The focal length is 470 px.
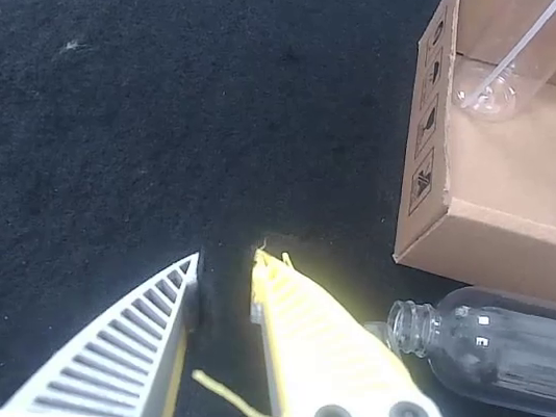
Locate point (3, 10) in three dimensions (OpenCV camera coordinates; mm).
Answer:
(-154, -111, 258)

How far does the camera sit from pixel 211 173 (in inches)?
8.89

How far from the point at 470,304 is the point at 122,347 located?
0.441 feet

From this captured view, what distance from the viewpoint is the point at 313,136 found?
24.5 centimetres

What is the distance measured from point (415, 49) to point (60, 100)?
0.20 meters

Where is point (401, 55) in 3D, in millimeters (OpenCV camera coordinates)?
(73, -91, 284)

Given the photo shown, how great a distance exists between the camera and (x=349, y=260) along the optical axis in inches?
8.40

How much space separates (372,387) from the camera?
3.41 inches

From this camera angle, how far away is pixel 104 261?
19.7 centimetres

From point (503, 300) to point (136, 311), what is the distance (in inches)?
5.50

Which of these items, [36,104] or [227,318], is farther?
[36,104]

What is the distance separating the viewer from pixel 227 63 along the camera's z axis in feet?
0.86

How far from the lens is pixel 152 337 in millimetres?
99

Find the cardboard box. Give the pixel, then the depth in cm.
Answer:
(472, 185), 24.2 cm

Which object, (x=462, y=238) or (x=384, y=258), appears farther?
(x=384, y=258)

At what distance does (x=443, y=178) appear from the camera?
187 millimetres

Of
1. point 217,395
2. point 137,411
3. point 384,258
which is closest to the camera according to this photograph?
point 137,411

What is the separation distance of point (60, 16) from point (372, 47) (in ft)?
0.59
